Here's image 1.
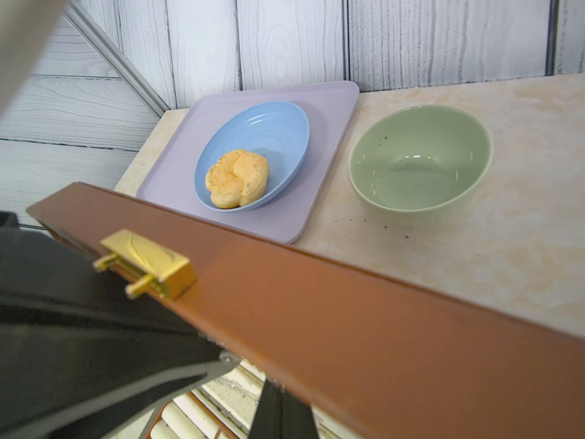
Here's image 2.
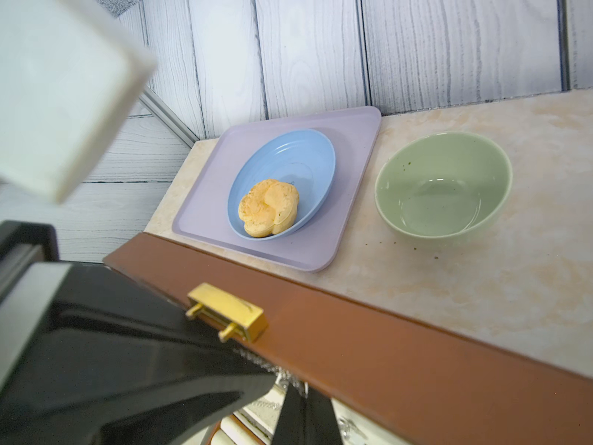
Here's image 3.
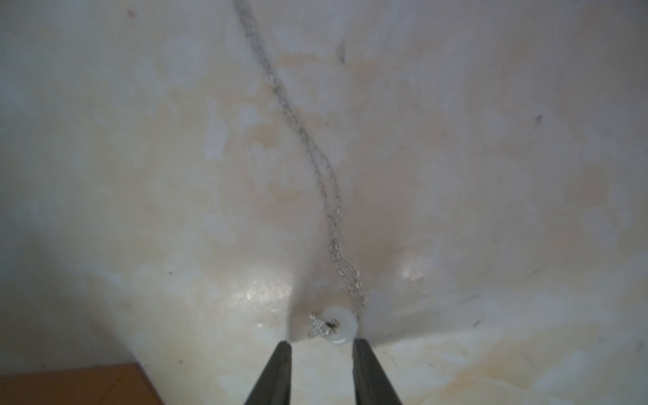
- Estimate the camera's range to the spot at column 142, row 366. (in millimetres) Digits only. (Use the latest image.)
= 117
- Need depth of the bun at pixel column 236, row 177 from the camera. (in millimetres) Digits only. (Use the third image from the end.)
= 334
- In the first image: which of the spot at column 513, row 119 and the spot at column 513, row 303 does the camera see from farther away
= spot at column 513, row 119
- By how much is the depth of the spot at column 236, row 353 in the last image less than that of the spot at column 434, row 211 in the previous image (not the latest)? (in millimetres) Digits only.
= 159
